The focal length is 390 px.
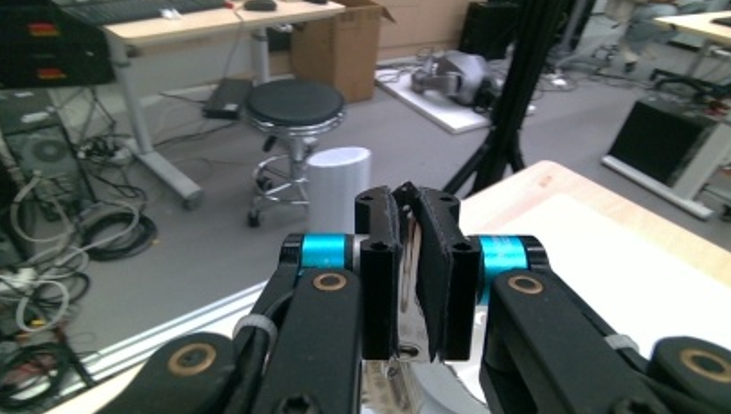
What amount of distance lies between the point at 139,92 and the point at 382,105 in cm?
124.7

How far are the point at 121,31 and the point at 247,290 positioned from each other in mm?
771

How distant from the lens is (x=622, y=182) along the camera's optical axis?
1.825m

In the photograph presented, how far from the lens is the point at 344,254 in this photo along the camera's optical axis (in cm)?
8.6

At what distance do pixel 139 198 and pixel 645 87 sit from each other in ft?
11.187

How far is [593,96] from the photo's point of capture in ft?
8.711

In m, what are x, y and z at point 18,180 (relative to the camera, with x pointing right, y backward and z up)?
(-1.124, -1.258, 0.085)

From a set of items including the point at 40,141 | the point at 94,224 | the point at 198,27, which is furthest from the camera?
the point at 94,224

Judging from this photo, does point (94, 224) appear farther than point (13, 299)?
Yes

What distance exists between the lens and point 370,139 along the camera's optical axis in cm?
193.9

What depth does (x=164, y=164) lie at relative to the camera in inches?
59.46

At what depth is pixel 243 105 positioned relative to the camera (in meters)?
1.146

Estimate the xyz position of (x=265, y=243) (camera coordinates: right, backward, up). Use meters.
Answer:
(-0.337, -1.321, -0.124)

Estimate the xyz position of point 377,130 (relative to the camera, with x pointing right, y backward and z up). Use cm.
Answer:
(6.1, -202.2, 39.6)

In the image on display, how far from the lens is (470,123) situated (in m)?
2.104

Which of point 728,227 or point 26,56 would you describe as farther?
point 26,56

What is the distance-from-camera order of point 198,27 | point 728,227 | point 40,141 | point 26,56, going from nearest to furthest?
point 198,27
point 40,141
point 728,227
point 26,56

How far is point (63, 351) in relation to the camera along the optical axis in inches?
37.86

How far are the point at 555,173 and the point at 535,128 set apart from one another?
168.5 centimetres

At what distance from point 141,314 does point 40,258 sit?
1.287 feet

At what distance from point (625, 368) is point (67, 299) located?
1339 mm

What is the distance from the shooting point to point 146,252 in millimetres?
1246
